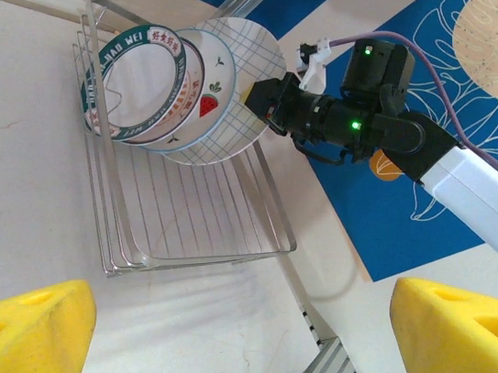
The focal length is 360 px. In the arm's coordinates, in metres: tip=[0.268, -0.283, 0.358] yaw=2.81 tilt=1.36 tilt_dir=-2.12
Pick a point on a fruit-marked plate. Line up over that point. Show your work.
Fruit-marked plate: pixel (205, 100)
Where the gripper would land: below the picture
Gap right in the picture: about 0.107 m
Gap up in the picture: about 0.398 m
Picture right, in the arm's axes = (cos(yaw), sin(yaw)) = (cos(2.81), sin(2.81)) = (-0.946, 0.326)
Picture up, in the arm's axes = (-sin(yaw), cos(yaw)) = (-0.326, -0.946)
Move = gap right * picture right + gap up * picture up = 0.107 * (-0.946, 0.326) + 0.398 * (-0.326, -0.946) = (-0.231, -0.342) m
New position = tip + move = (0.268, -0.283) + (-0.231, -0.342) = (0.037, -0.625) m
Length of the move = sqrt((-0.231)^2 + (-0.342)^2) = 0.413 m
Lined up to begin with (within 0.02 m)? 0.413 >= 0.02, so no
